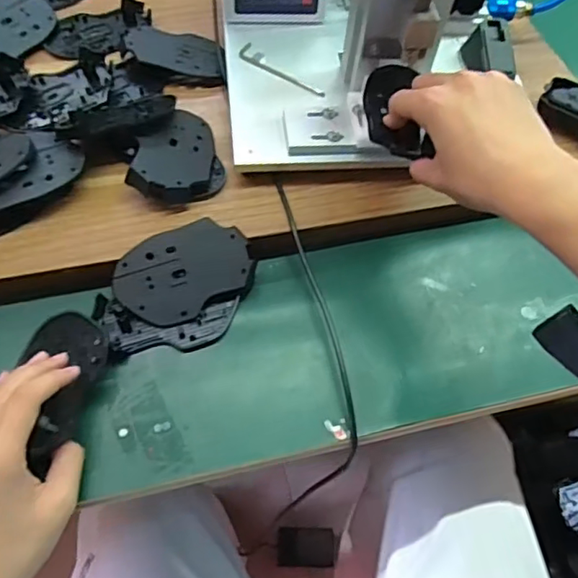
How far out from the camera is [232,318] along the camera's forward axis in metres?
0.471

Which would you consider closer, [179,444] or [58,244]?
[179,444]

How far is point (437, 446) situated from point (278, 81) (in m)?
0.402

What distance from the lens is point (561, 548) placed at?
0.732 metres

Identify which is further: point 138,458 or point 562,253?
point 138,458

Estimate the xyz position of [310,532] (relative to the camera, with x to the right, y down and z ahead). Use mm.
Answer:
(40, 447, 1037)

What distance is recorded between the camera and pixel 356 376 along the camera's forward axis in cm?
46.5

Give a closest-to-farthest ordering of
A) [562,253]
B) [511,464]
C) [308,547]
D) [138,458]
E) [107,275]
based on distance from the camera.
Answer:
[562,253], [138,458], [107,275], [511,464], [308,547]

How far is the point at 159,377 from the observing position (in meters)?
0.444

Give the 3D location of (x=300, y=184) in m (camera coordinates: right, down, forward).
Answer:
(0.011, -0.096, 0.519)

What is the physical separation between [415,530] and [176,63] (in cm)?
52.2

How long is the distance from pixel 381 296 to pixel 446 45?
30.5cm

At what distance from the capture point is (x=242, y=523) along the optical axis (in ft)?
3.286

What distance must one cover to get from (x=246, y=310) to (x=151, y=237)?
100mm

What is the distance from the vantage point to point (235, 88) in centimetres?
54.9

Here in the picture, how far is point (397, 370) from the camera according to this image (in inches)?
18.61

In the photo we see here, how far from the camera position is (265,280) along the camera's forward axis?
498mm

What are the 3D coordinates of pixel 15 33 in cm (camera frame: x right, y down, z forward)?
(-28.0, -26.2, 58.0)

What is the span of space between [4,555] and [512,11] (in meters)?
0.674

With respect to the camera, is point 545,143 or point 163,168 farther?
point 163,168

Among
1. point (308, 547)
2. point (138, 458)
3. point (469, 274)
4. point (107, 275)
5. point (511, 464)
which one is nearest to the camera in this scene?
point (138, 458)

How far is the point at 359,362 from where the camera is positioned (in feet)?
1.540

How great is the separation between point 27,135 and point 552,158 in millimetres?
417
